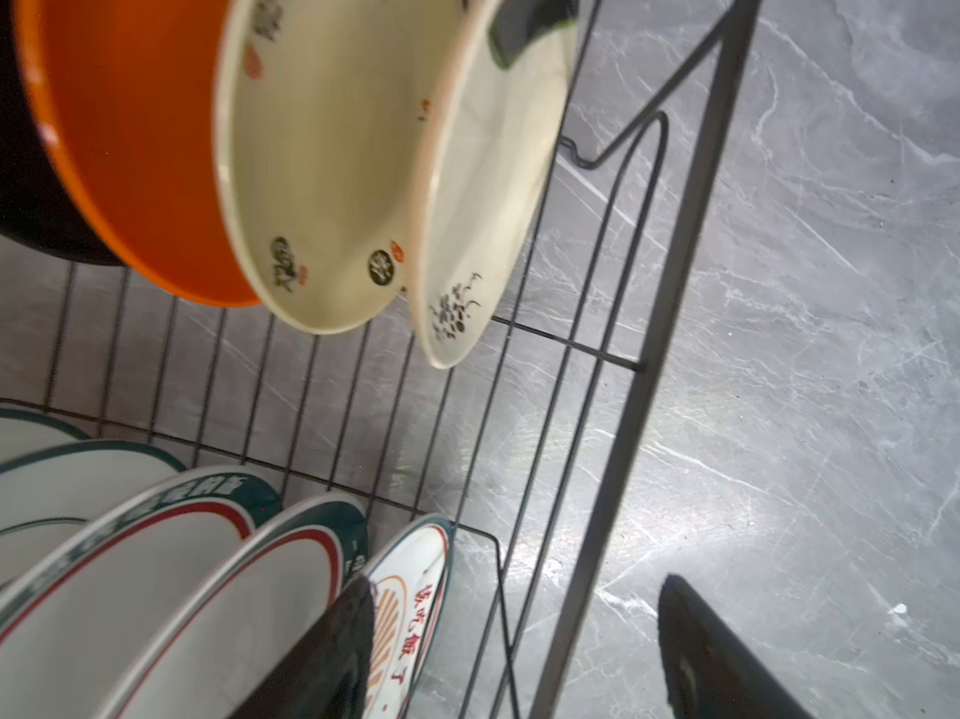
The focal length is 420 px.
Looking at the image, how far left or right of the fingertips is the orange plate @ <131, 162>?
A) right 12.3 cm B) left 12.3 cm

B

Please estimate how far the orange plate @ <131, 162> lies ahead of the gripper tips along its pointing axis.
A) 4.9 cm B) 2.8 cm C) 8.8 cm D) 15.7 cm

C

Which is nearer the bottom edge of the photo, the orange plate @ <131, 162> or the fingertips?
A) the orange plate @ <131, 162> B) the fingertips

B

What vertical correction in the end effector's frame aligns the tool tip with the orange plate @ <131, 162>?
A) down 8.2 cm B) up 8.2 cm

B

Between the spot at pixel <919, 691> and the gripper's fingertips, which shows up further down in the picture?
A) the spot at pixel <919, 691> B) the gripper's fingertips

A

